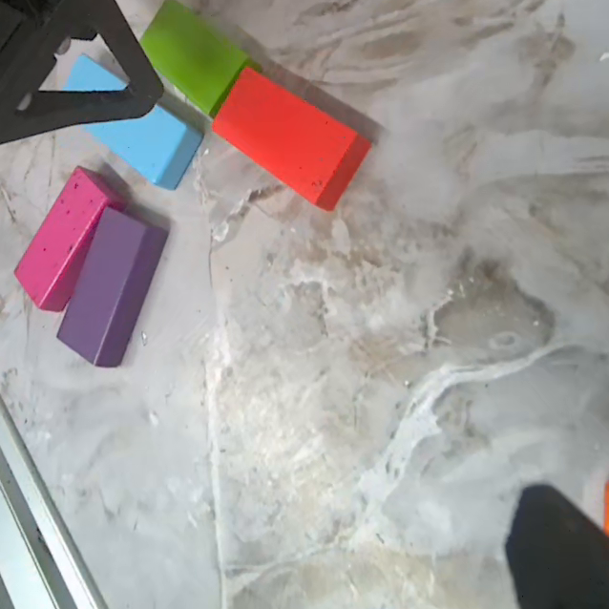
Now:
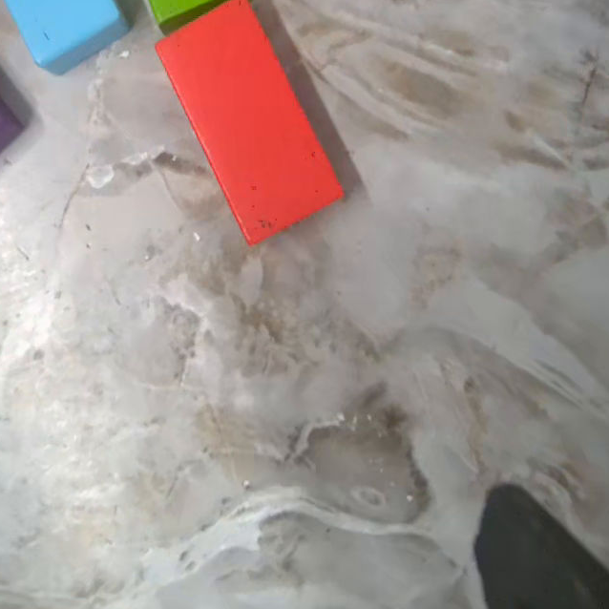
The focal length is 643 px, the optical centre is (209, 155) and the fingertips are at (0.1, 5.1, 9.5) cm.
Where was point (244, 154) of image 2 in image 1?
[297, 159]
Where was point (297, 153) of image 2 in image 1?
[330, 136]
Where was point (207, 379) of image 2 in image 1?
[344, 321]
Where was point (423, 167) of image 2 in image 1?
[416, 89]
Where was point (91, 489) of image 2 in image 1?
[300, 450]
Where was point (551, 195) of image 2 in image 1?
[515, 45]
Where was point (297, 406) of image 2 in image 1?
[414, 303]
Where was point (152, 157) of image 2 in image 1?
[246, 200]
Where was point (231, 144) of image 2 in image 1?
[287, 159]
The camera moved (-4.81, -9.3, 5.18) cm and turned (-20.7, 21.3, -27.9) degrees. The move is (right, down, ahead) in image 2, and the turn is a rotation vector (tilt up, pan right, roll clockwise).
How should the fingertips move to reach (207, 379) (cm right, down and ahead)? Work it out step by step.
In image 1: (344, 321)
Lens distortion: small
Without the rotation = (344, 321) rotated by (20.7, -21.3, 27.9) degrees = (73, 76)
Shift in y = 76 - 379 = -303 px
Pixels from centre = 76 - 155 = -79 px
Depth = (focal length * move down - pixels from centre * move ahead) / shift = (643 * (-9.3) - (-79) * 5.18) / (-303) = (-5979.9 - (-409.22)) / (-303) = -5570.68 / (-303) = 18.4 cm
Right of the camera: about -0.1 cm
Down from the camera: about 6.0 cm
From the fingertips = (right, down, depth) - fingertips = (-0.1, 6.0, 18.4) - (0.1, 5.1, 9.5) = (-0.2, 0.9, 8.9) cm
Between the fingers? no
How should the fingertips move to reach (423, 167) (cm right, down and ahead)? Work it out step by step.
In image 1: (416, 89)
Lens distortion: small
Without the rotation = (416, 89) rotated by (20.7, -21.3, 27.9) degrees = (248, -93)
Shift in y = -93 - 167 = -260 px
Pixels from centre = -93 - 155 = -248 px
Depth = (focal length * move down - pixels from centre * move ahead) / shift = (643 * (-9.3) - (-248) * 5.18) / (-260) = (-5979.9 - (-1284.64)) / (-260) = -4695.26 / (-260) = 18.1 cm
Right of the camera = (x - centre x) * depth / focal length = (423 - 209) * 18.1 / 643 = 6.0 cm
Down from the camera = (y - centre y) * depth / focal length = (167 - 155) * 18.1 / 643 = 0.3 cm
From the fingertips = (right, down, depth) - fingertips = (6.0, 0.3, 18.1) - (0.1, 5.1, 9.5) = (5.9, -4.8, 8.6) cm
Between the fingers? no
